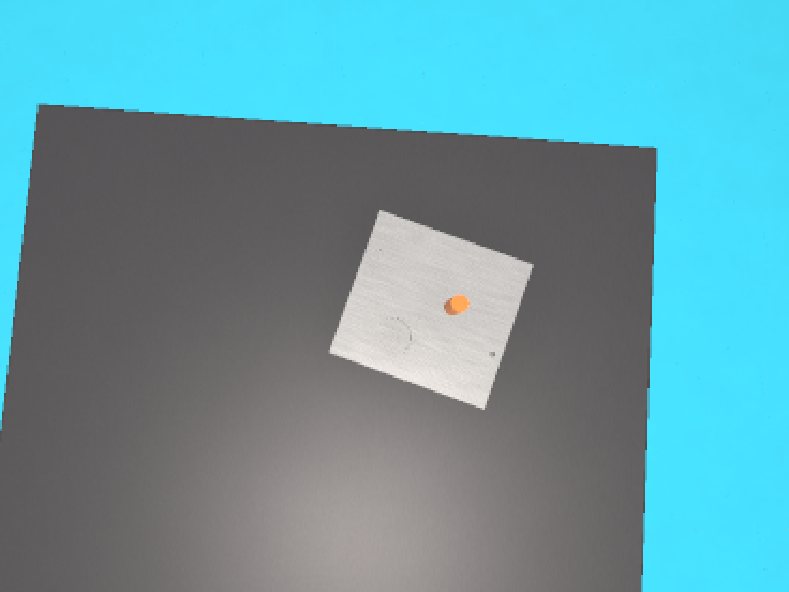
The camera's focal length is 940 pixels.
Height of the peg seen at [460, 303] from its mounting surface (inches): 2
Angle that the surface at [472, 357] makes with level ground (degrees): 0
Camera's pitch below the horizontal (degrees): 84
